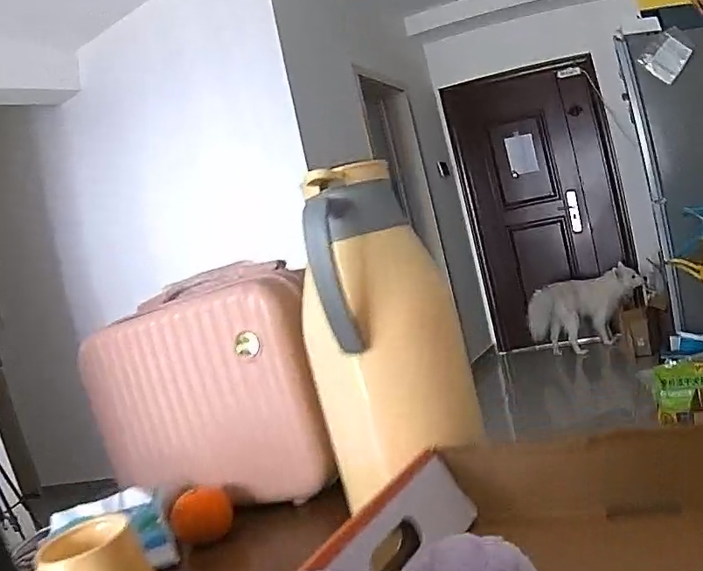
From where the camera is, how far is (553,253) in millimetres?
4635

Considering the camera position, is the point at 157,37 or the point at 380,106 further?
the point at 380,106

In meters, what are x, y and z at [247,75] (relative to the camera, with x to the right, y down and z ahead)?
(-0.517, -1.018, 2.996)

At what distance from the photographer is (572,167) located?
4.519 m

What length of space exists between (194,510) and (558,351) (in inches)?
161.95

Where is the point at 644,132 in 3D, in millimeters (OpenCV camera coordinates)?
(1306, -766, 2755)

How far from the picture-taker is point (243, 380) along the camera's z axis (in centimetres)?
63.3

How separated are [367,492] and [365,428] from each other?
61mm

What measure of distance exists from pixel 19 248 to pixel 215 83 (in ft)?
5.904

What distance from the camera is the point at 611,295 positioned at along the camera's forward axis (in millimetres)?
4104

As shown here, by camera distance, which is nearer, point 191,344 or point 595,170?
point 191,344

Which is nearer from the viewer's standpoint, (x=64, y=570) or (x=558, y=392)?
(x=64, y=570)

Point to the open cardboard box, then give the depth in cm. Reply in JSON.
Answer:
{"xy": [631, 497], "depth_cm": 42.5}

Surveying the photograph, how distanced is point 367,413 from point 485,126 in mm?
4543

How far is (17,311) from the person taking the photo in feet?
12.984

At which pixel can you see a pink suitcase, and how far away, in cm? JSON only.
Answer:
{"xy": [203, 383], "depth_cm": 65.1}

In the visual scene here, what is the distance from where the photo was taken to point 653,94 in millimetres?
2695

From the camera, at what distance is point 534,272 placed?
4715 mm

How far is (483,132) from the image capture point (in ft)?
15.689
